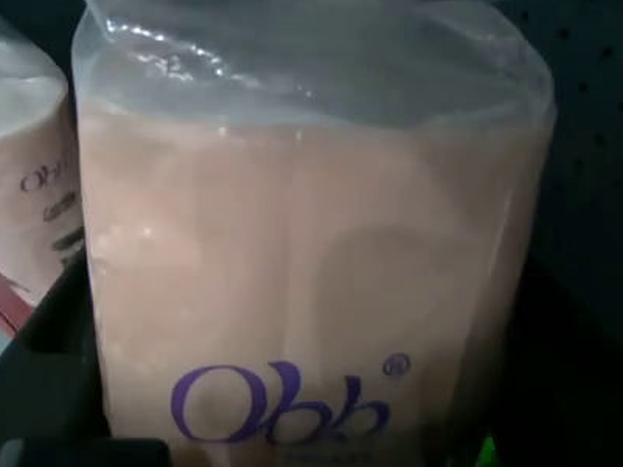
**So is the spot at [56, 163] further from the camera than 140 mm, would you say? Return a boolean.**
True

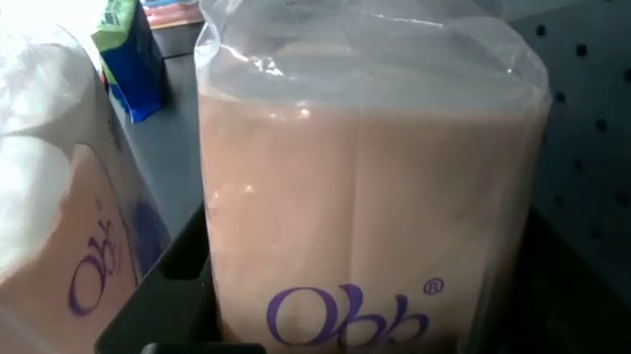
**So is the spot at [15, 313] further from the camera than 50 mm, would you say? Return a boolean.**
True

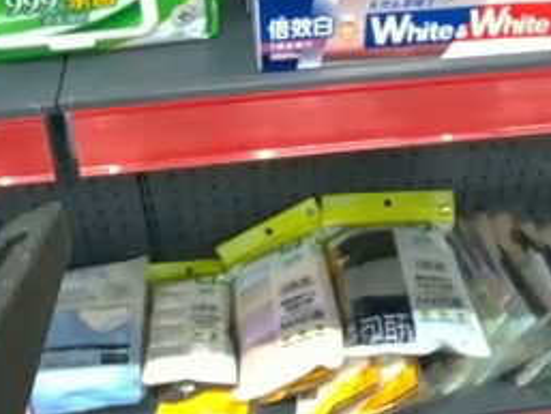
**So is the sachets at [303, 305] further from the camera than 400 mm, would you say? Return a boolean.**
True

